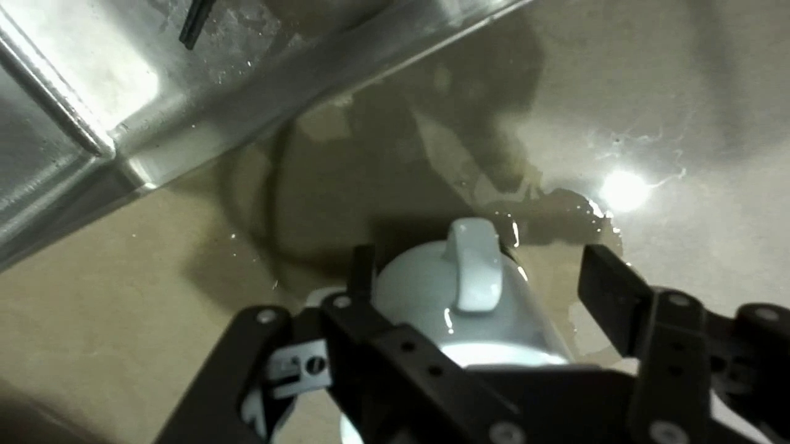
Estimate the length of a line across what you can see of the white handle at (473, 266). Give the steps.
Actual size ≈ 3.1 cm
Edges: (468, 217), (479, 311)
Apparent size = √((479 - 468)² + (311 - 217)²) = 95 px
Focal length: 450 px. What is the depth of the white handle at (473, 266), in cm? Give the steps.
Depth = focal length · actual size / apparent size = 450 · 3.1 / 95 = 14.7 cm
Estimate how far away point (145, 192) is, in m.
0.193
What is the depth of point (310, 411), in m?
0.269
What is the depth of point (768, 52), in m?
0.159
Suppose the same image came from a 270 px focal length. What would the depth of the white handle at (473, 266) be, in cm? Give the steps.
Depth = focal length · actual size / apparent size = 270 · 3.1 / 95 = 8.8 cm
